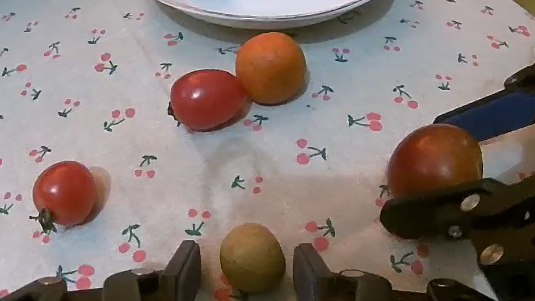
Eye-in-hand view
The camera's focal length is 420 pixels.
<question>For grasp planning: is the width of the tan round fruit @ column 251, row 257 more than 4 cm?</question>
<answer>Nope.</answer>
<question>With an aperture of 2 cm, is the gripper wide enough for the oval red tomato @ column 207, row 98?</question>
<answer>Nope.</answer>
<question>Answer right or left: where is the tan round fruit @ column 251, row 257 relative to the round red tomato @ column 64, row 192 in the photo?</question>
<answer>Right.</answer>
<question>Could you check if the larger orange @ column 270, row 66 is to the left or right of the round red tomato @ column 64, row 192 in this image?</question>
<answer>Right.</answer>
<question>Toward the round red tomato @ column 64, row 192, how far does the oval red tomato @ column 207, row 98 need to go in each camera direction: left/right, up/down, forward/back?</question>
<answer>5.9 cm left; 4.2 cm down; 2.6 cm back.</answer>
<question>Up or down: where is the tan round fruit @ column 251, row 257 in the image relative to the oval red tomato @ column 207, row 98?</question>
<answer>Down.</answer>
